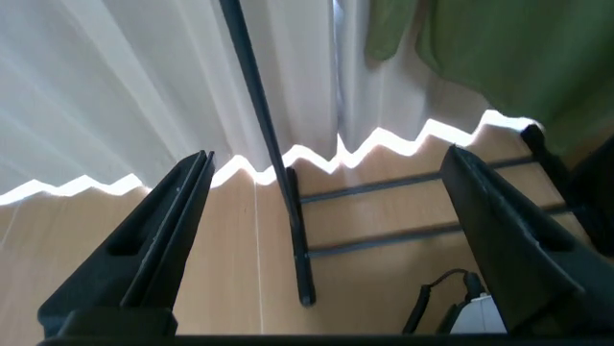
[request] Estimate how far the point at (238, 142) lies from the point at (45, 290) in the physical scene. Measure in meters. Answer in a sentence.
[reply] The estimated distance from the point at (238, 142) to the point at (45, 290) is 0.697 meters.
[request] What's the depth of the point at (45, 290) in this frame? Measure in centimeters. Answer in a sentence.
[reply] The point at (45, 290) has a depth from the camera of 88.9 centimeters.
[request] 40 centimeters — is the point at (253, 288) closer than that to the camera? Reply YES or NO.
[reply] NO
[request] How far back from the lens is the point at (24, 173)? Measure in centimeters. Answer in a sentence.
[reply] The point at (24, 173) sits 88.1 centimeters from the camera.
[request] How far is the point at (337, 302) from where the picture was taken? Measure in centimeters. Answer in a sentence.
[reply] Looking through the camera, the point at (337, 302) is about 77.5 centimeters away.
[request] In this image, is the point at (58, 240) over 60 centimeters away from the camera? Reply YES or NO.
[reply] YES
